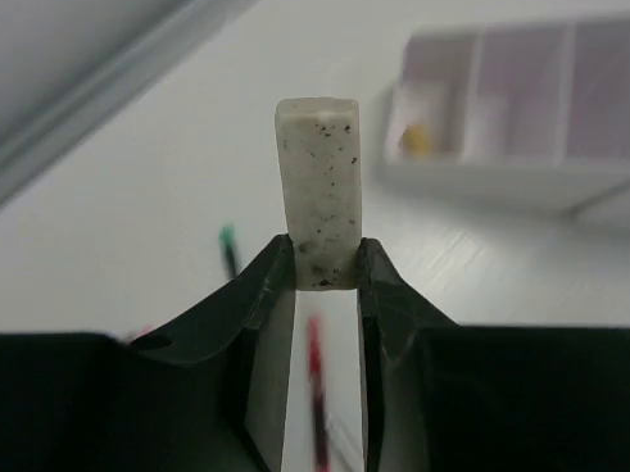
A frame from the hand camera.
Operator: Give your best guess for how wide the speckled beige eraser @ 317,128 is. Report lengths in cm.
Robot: 2.0 cm
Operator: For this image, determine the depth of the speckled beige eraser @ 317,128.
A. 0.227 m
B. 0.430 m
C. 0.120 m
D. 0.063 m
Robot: C
